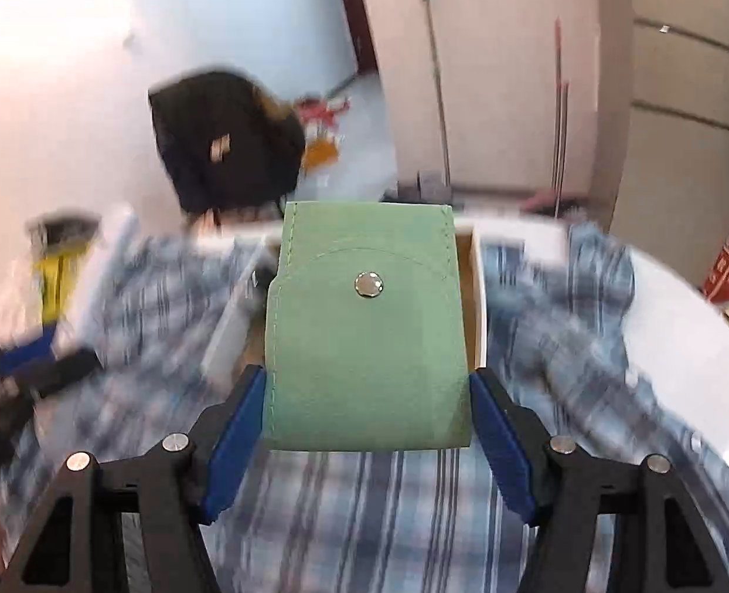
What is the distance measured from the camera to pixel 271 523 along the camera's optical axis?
0.238m

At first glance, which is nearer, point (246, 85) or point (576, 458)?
point (576, 458)

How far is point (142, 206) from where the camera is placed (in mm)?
1700

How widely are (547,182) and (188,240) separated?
1.517 metres

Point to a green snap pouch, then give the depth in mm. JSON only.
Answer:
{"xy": [366, 332], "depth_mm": 123}

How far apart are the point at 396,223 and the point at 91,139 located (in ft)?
6.408

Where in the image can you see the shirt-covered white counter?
(718, 356)

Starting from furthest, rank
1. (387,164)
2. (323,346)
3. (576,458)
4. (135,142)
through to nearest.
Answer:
(387,164)
(135,142)
(323,346)
(576,458)

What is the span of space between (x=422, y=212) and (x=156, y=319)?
410mm

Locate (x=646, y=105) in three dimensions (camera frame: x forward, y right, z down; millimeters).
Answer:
(675, 801, -525)

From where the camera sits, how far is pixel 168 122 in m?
1.205

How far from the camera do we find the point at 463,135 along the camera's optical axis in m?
1.448

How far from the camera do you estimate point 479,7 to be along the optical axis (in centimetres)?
99.7

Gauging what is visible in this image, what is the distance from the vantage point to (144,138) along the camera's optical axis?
1.603m

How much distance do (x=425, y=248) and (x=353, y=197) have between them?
1.864 m

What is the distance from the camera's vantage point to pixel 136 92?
1.456 meters

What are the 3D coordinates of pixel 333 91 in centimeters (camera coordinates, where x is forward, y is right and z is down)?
(340.7, -33.3, -219.2)

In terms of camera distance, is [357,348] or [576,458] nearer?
[576,458]

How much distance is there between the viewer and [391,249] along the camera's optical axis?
13.3 centimetres
